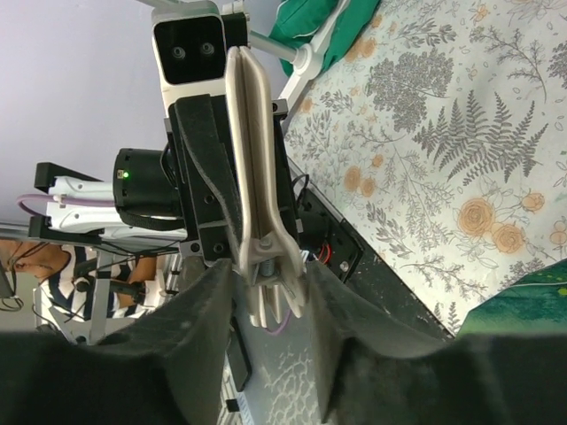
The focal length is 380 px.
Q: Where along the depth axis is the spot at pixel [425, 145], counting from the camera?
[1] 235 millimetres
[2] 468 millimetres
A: 2
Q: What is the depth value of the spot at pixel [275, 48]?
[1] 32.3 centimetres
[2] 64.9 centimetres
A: 2
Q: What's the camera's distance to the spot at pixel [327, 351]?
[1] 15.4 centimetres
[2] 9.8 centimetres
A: 2
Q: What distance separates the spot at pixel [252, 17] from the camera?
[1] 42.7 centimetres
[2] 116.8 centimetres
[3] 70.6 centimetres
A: 3
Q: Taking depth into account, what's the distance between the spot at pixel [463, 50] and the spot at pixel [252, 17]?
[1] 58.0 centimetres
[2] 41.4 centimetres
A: 2
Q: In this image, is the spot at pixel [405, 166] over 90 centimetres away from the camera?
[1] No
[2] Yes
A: 1
